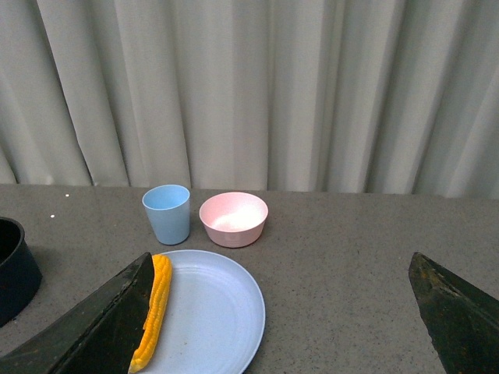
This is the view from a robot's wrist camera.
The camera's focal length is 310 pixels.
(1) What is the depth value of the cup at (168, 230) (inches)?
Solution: 20.1 in
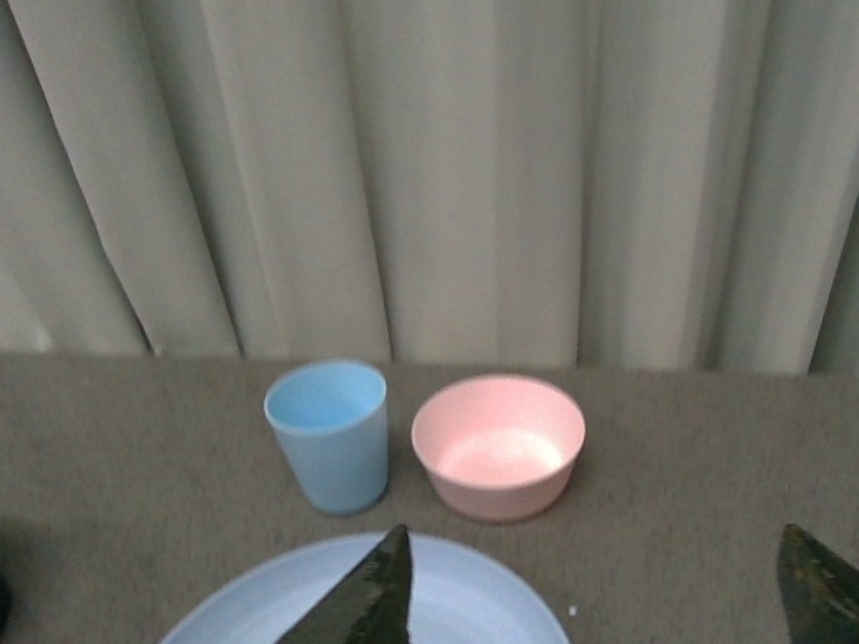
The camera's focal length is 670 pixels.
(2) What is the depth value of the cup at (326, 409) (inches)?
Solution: 18.2 in
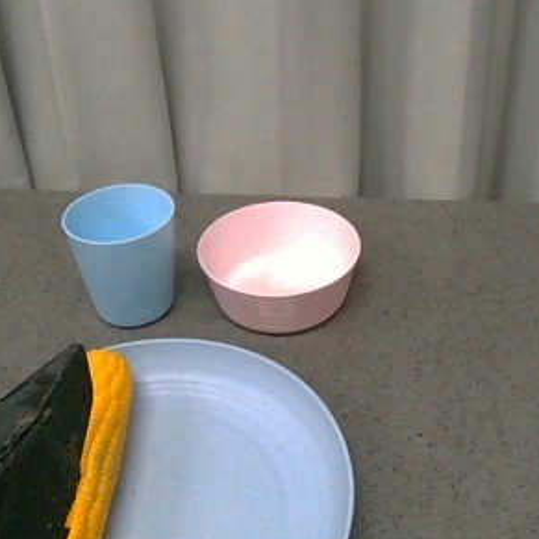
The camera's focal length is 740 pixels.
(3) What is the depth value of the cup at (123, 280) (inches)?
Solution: 19.8 in
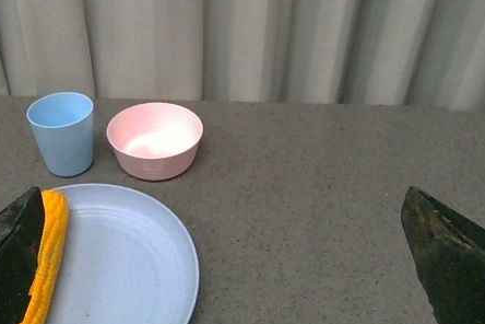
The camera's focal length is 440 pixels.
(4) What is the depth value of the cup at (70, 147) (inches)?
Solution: 19.9 in
